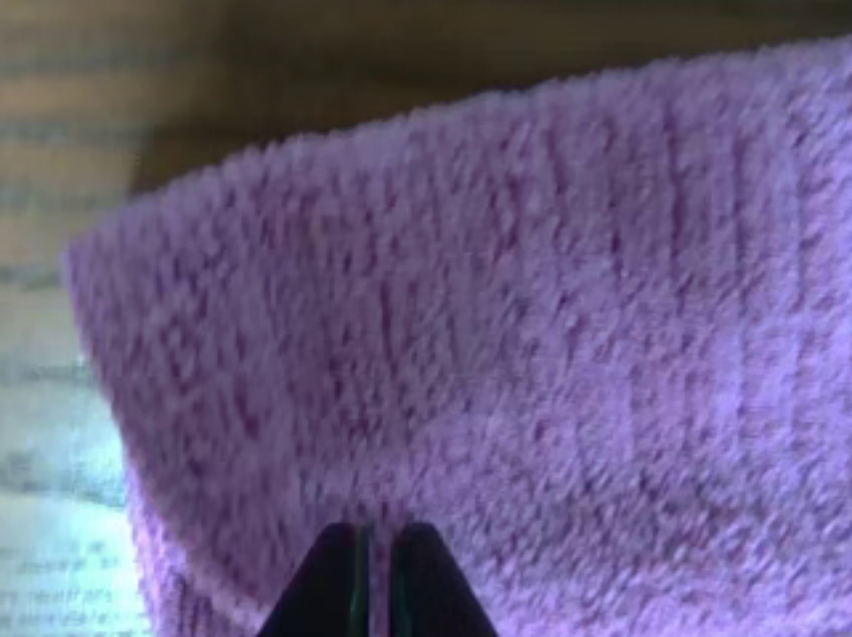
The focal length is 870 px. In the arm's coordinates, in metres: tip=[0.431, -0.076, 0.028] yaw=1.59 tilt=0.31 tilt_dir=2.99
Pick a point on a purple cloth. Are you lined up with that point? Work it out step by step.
Purple cloth: pixel (733, 325)
Spot straight below the gripper: (358, 496)
Error right in the picture ≈ 0.049 m
Error up in the picture ≈ 0.023 m
Picture right, in the arm's axes = (cos(yaw), sin(yaw)) = (cos(1.59), sin(1.59)) = (-0.019, 1.000)
Picture up, in the arm's axes = (-sin(yaw), cos(yaw)) = (-1.000, -0.019)
Move = error right · picture right + error up · picture up = 0.049 · (-0.019, 1.000) + 0.023 · (-1.000, -0.019) = (-0.024, 0.049) m
Target = tip + move = (0.431, -0.076) + (-0.024, 0.049) = (0.407, -0.027) m
Length of the move = √((-0.024)² + 0.049²) = 0.055 m
Lined up (within 0.02 m)? 0.055 ≥ 0.02, so no
